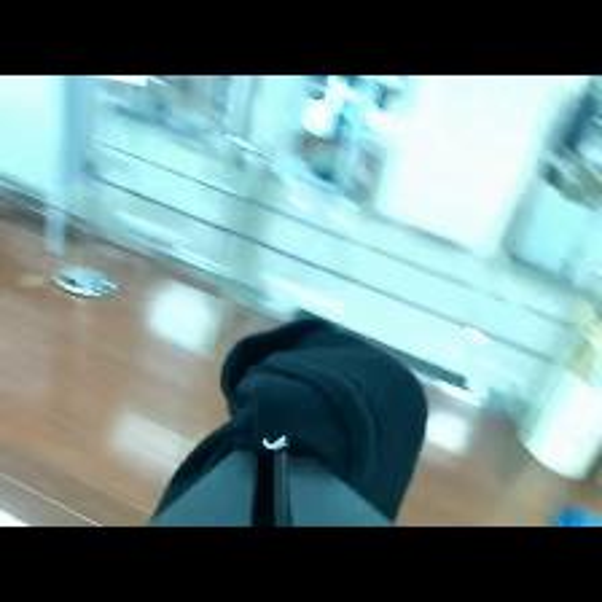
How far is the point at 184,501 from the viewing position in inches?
5.57

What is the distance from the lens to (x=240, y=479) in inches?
6.21

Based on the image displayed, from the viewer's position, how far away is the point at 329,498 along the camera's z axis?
5.66 inches

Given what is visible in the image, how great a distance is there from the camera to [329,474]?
160 millimetres
